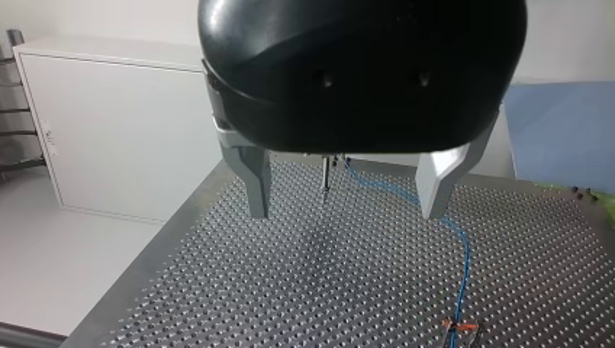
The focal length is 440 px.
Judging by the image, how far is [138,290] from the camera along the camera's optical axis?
2.094 feet

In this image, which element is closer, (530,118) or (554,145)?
(554,145)

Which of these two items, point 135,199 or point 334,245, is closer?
point 334,245

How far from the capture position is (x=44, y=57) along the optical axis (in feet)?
5.24

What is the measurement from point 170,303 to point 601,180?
963mm

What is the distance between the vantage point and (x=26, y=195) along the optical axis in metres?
2.05

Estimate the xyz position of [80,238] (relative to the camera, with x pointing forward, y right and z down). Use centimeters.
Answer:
(179.5, -94.1, 20.6)

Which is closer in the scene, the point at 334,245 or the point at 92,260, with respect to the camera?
the point at 334,245

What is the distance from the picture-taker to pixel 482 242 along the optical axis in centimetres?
78.0

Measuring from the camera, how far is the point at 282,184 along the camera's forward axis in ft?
3.02

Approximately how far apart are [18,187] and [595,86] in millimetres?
2385

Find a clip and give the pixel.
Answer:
(459, 329)

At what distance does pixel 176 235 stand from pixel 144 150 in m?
1.07

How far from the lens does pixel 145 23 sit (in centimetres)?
168.1

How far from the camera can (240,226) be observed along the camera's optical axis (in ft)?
2.57

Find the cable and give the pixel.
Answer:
(467, 255)

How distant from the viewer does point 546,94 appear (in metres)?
1.30

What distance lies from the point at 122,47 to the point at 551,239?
1551 millimetres

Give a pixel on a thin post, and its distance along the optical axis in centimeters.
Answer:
(327, 174), 89.6 centimeters

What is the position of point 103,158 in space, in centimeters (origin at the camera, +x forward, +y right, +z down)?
(177.7, -83.9, -11.6)
